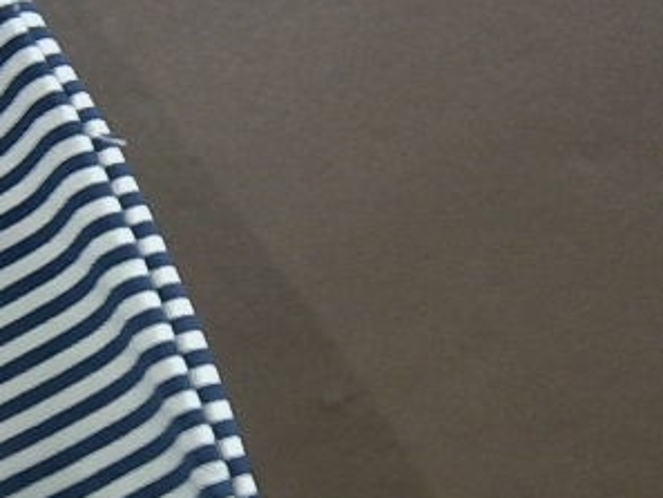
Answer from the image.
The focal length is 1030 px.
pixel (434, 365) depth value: 19.2 centimeters
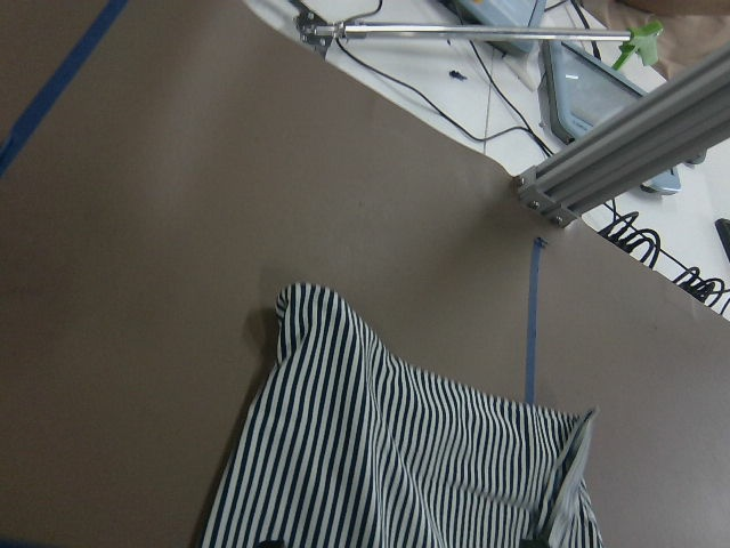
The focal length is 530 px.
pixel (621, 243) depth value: 69.9 centimeters
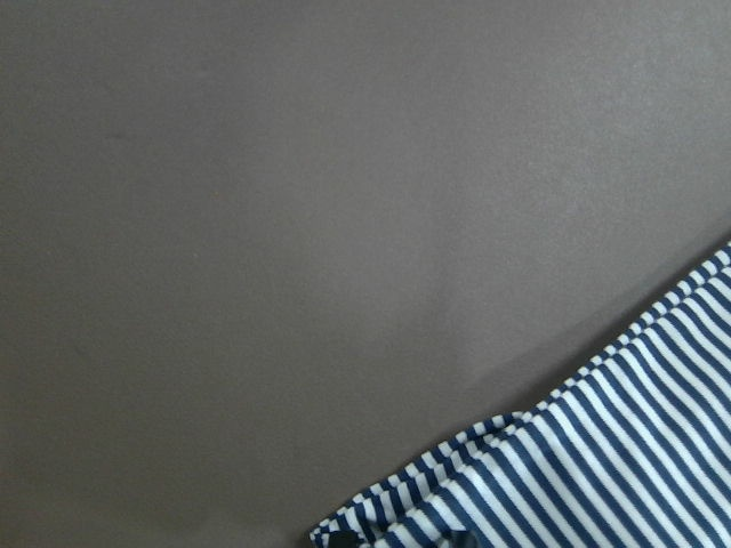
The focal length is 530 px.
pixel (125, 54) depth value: 17.0 centimeters
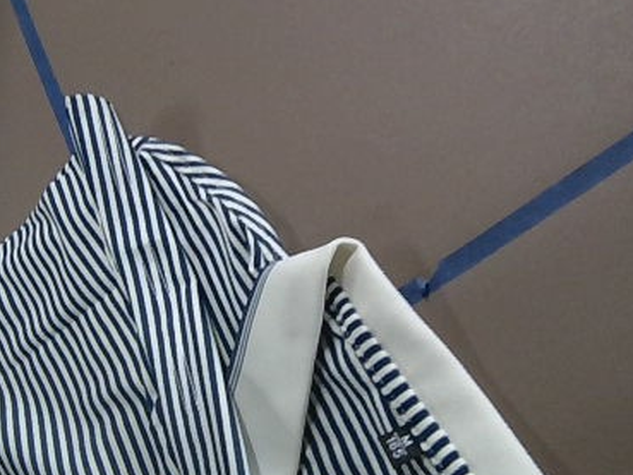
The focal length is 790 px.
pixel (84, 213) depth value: 42.6 centimeters
